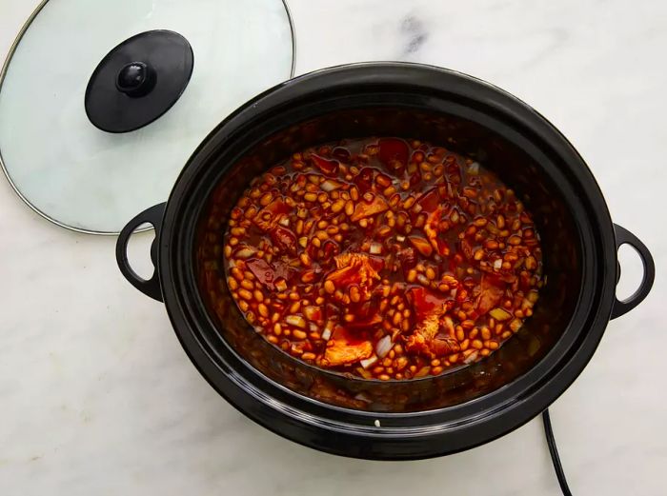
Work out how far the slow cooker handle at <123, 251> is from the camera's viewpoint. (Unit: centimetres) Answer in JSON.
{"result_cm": 70.3}
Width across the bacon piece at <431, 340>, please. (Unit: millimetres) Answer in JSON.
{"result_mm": 41}
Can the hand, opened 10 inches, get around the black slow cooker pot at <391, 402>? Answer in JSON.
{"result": false}
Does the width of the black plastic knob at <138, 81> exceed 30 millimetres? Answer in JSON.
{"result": true}
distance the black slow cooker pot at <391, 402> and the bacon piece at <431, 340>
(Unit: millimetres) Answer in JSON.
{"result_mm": 60}
